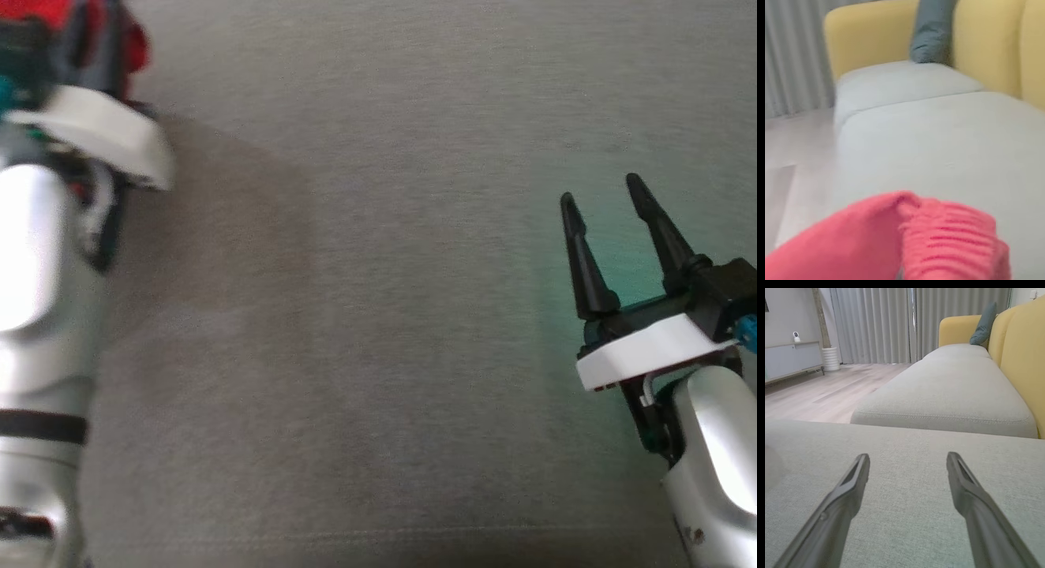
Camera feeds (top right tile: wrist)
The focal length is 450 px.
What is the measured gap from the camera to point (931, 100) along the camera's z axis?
1.419 meters

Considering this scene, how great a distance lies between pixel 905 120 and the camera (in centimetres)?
121.3

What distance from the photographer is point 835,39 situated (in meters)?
2.728

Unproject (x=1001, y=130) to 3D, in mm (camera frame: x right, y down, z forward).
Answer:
(206, -20, 976)

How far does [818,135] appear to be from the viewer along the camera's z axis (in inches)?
111.31

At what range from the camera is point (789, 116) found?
364.4cm

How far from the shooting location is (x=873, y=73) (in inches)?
88.53

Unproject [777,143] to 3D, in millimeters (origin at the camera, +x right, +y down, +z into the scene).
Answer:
(-761, 28, 2825)

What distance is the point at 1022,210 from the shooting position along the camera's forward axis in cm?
59.5

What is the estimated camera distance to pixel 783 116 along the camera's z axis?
144.66 inches

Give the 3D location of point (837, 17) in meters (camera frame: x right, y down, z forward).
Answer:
(-0.367, -0.668, 2.732)

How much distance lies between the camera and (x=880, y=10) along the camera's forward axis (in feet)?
8.785

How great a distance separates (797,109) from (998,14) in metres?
2.347
